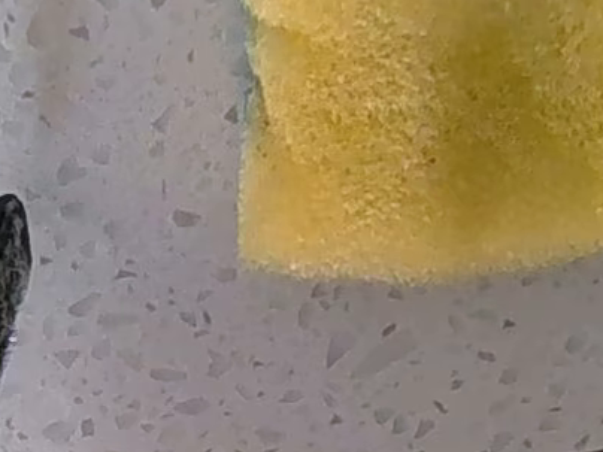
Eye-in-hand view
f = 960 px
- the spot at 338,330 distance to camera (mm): 144
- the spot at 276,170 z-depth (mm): 116
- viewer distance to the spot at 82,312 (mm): 139
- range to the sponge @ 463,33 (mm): 106
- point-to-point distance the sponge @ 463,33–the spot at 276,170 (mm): 27
